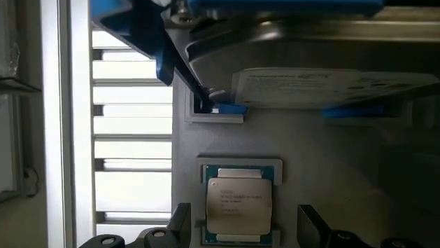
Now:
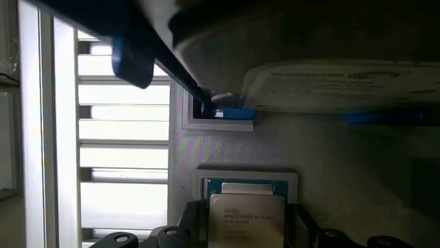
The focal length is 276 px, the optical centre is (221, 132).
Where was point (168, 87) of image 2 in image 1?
[171, 88]
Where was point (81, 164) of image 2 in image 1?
[95, 156]
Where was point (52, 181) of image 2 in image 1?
[70, 171]
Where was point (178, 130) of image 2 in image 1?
[181, 124]
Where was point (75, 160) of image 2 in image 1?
[90, 152]
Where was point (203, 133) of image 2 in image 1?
[201, 126]
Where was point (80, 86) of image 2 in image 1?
[94, 88]
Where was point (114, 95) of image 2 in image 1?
[124, 95]
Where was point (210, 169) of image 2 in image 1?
[208, 157]
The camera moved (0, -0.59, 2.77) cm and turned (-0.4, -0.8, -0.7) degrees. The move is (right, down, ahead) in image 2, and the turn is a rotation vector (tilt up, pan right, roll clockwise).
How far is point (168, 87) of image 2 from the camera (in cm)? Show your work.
In image 1: (171, 88)
Lens distortion: small
Without the rotation = (171, 88) rotated by (0.4, 0.8, 0.7) degrees = (175, 86)
Shift in x = 175 - 168 = 7 px, too small to triangulate
Depth ≈ 17.1 cm
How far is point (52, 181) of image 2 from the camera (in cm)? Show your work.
In image 1: (70, 171)
Lens distortion: small
Without the rotation = (70, 171) rotated by (0.4, 0.8, 0.7) degrees = (75, 167)
Shift in x = 75 - 52 = 23 px
Pixels from centre = 75 - 221 = -146 px
Depth = (focal length · move right - pixels from centre · move ahead) / shift = (276 · 0 - (-146) · 2.77) / 23 = (0 - (-404.42)) / 23 = 404.42 / 23 = 17.6 cm
